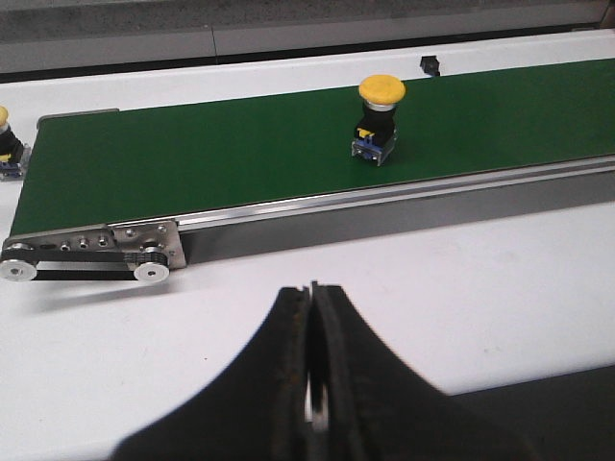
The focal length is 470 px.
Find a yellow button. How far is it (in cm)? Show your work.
Position in the image: (385, 90)
Endpoints: (358, 89), (405, 89)
Span in pixels = 405 - 358 = 47 px
Actual span: about 3.7 cm
Distance = focal length * actual span / span in pixels = 470 * 3.7 / 47 = 37.0 cm
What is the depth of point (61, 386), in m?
0.362
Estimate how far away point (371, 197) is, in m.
0.416
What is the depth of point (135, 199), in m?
0.399
